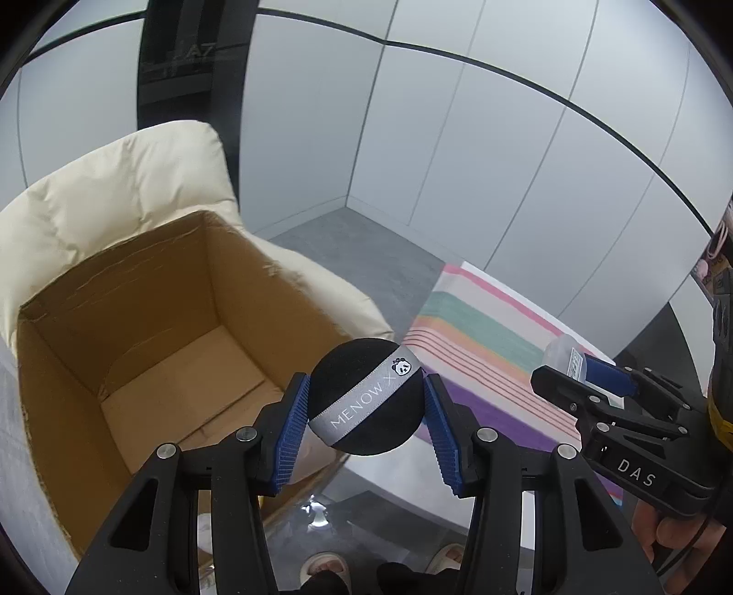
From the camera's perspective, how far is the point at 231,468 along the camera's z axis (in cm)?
6.0

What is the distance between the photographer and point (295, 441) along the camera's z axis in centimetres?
8.9

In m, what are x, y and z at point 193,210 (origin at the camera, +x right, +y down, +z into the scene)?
(-0.297, -0.173, 0.402)

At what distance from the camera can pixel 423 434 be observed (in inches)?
13.54

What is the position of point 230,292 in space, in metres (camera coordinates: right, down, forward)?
(-0.173, -0.022, 0.334)

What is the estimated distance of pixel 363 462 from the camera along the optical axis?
305 mm

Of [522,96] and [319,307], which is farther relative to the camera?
[522,96]

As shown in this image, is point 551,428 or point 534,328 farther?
point 534,328

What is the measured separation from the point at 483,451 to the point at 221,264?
0.334 meters

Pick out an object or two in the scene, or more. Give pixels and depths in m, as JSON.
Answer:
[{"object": "open cardboard box", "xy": [137, 329], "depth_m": 0.293}, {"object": "round black powder puff", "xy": [366, 397], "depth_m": 0.111}]

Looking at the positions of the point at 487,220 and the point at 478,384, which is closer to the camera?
the point at 478,384

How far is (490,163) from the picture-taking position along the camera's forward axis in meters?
1.030

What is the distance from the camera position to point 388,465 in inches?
12.13

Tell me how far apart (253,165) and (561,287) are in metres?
1.458

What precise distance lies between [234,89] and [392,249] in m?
1.065

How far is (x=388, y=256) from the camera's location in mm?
1376

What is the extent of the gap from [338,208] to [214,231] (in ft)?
4.632

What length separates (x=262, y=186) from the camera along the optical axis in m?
1.037
